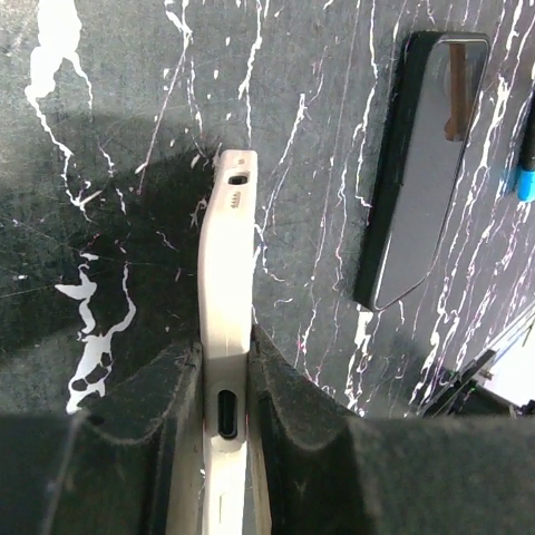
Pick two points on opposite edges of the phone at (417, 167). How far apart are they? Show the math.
Real size: about 14.9 cm
Opposite edges: (383, 309), (450, 33)
Apparent size = sqrt((450 - 383)^2 + (309 - 33)^2) = 284 px
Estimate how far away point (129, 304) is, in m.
0.164
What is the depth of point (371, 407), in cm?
38.6
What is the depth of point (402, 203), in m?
0.251
